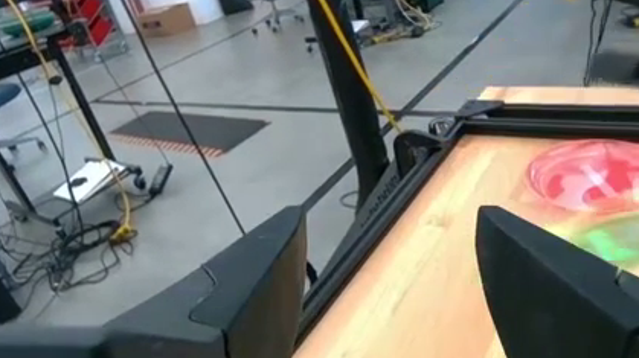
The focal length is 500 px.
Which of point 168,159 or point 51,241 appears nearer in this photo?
point 51,241

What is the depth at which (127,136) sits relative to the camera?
394.3 centimetres

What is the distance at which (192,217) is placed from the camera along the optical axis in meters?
2.595

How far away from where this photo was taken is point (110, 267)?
7.869 feet

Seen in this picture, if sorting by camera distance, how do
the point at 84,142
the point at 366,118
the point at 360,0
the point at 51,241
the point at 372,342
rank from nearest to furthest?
the point at 372,342 < the point at 366,118 < the point at 51,241 < the point at 84,142 < the point at 360,0

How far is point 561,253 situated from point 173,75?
5.455 meters

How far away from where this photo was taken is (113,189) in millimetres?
3011

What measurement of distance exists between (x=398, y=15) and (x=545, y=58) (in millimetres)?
1910

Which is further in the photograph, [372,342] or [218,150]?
[218,150]

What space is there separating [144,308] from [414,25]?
4.720 meters

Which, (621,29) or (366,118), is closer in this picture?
(366,118)

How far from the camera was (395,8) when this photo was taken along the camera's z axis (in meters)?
4.665

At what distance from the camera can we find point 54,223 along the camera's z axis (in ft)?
8.757

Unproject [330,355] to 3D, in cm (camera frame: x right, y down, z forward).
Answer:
(1.0, 15.8, 45.3)

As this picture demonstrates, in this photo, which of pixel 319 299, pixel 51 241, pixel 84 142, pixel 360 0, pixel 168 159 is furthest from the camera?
pixel 360 0

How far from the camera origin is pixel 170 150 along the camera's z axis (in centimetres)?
347.3

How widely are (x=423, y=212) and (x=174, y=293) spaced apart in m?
0.550

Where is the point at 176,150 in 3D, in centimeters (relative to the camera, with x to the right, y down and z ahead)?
(-97.7, -20.2, 344.9)

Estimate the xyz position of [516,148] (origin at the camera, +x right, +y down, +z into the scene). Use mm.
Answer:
(272, -42, 665)

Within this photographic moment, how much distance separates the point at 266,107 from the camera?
370.4cm

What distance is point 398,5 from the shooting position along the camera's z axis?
4596 mm

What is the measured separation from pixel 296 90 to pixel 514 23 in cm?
187.0

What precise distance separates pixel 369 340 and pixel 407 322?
0.039 meters
